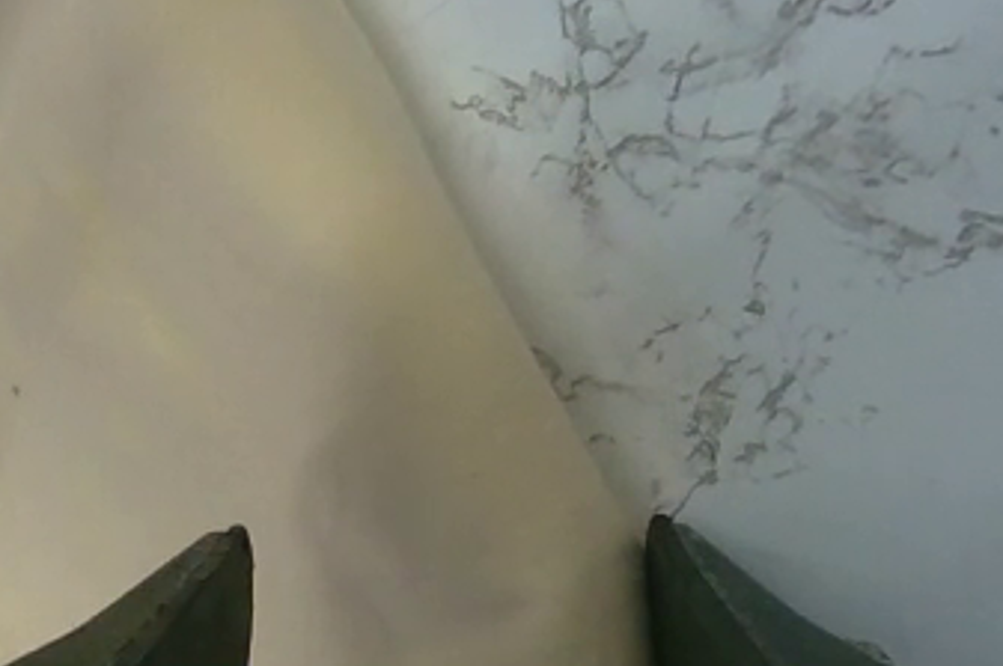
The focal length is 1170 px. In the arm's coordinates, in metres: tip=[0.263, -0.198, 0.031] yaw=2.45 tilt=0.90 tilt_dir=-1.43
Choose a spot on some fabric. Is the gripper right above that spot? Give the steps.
Fabric: pixel (69, 266)
Spot straight below the gripper: (502, 525)
Gap right in the picture ~ -0.097 m
Gap up in the picture ~ 0.023 m
Picture right, in the arm's axes = (cos(yaw), sin(yaw)) = (cos(2.45), sin(2.45)) = (-0.770, 0.638)
Picture up, in the arm's axes = (-sin(yaw), cos(yaw)) = (-0.638, -0.770)
Move = gap right * picture right + gap up * picture up = -0.097 * (-0.770, 0.638) + 0.023 * (-0.638, -0.770) = (0.060, -0.080) m
New position = tip + move = (0.263, -0.198) + (0.060, -0.080) = (0.323, -0.278) m
Distance to move = sqrt(0.060**2 + (-0.080)**2) = 0.100 m
Lined up (within 0.02 m)? 0.100 >= 0.02, so no
